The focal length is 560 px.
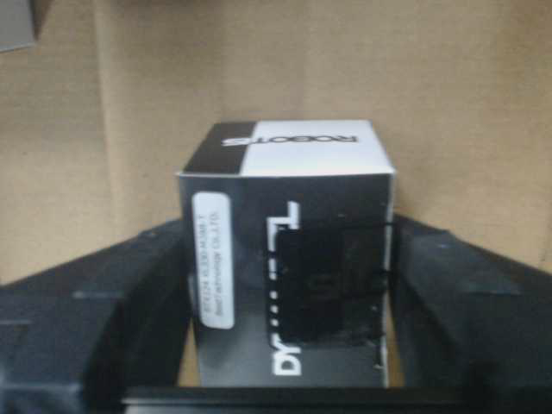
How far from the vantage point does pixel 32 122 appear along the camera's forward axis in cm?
17.2

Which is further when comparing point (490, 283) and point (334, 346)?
point (334, 346)

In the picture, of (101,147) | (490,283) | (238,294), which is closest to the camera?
(490,283)

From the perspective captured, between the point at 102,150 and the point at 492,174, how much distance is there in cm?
11.6

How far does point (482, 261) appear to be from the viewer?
0.11 m

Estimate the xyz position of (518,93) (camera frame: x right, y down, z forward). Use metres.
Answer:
(0.068, -0.034, 0.155)

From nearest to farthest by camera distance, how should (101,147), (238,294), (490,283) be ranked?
(490,283) < (238,294) < (101,147)

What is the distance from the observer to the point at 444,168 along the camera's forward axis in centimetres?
16.4

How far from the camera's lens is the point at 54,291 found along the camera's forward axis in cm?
9.5

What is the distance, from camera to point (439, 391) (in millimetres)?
77

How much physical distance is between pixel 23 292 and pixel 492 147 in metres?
0.13

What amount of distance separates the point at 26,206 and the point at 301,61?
0.10m

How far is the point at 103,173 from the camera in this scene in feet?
0.57

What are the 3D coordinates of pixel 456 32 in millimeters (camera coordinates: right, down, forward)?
(50, -49, 151)

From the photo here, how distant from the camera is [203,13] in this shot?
6.13 inches

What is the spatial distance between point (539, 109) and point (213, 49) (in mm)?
93

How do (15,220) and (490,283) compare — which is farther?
(15,220)

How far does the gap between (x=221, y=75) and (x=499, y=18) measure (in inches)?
3.04

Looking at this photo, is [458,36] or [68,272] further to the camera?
[458,36]

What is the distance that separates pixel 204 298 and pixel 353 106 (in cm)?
6.9

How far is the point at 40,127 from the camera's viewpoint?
17.2 cm

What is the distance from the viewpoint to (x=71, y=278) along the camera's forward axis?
101 millimetres

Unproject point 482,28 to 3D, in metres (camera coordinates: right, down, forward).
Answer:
(0.056, -0.050, 0.150)
